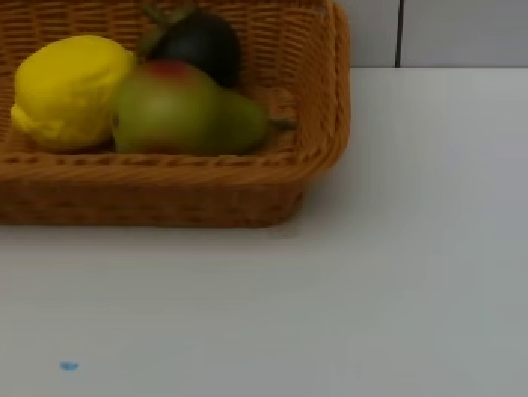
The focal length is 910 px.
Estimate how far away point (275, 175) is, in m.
0.487
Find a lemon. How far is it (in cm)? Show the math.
Location: (67, 89)
Edges: (15, 71), (111, 107)
Size in pixels = sqrt((111 - 15)**2 + (107 - 71)**2) = 103 px
Actual size ~ 5.9 cm
Depth = focal length * actual size / size in pixels = 910 * 5.9 / 103 = 52.1 cm
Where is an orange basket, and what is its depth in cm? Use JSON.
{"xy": [89, 192], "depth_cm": 51.6}
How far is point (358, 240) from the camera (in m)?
0.545
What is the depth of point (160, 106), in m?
0.508
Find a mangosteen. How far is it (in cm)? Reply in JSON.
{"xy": [195, 41], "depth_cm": 55.9}
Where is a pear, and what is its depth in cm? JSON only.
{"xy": [183, 109], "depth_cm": 50.8}
